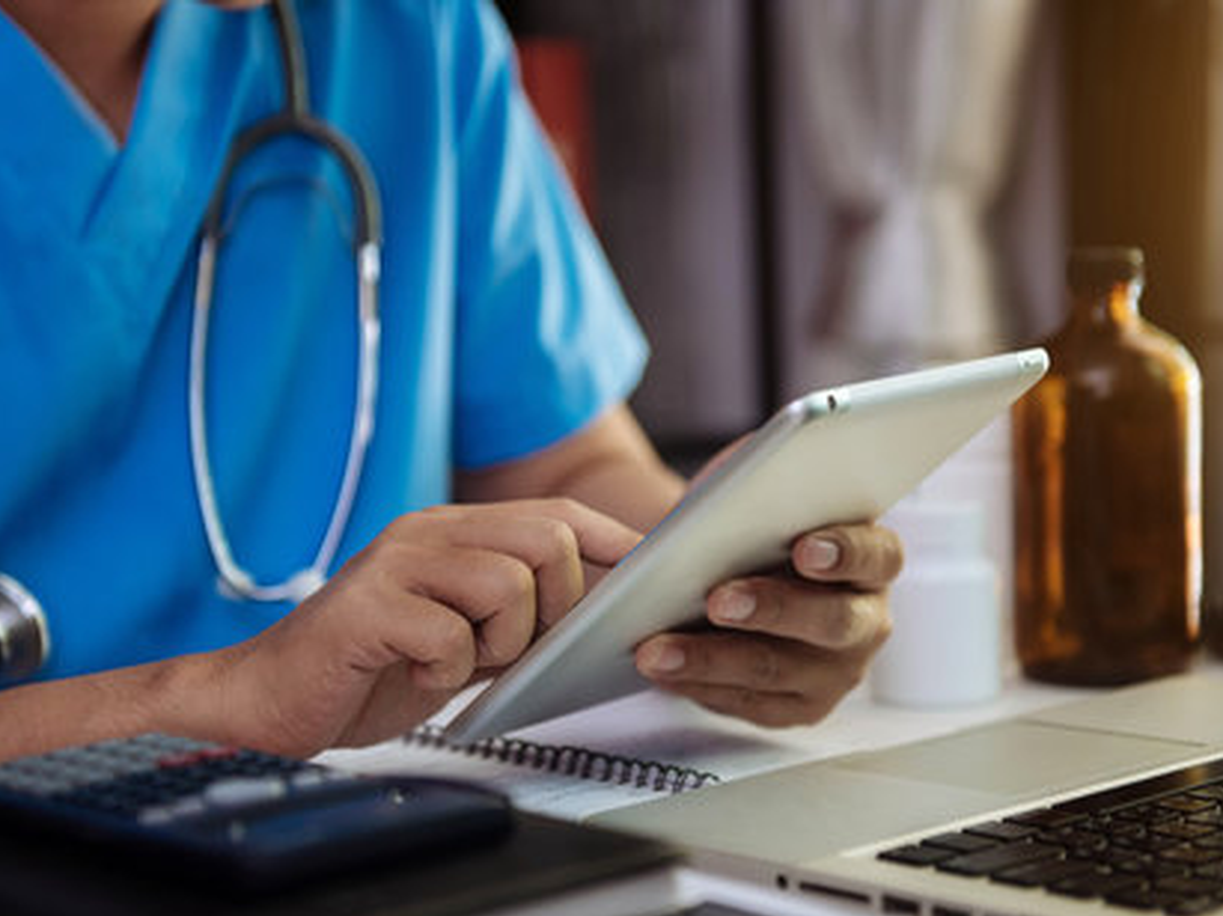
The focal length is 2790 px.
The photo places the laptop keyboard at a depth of 0.737 m.
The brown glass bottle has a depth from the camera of 1.016 m.
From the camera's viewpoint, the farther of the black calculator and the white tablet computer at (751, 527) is the white tablet computer.
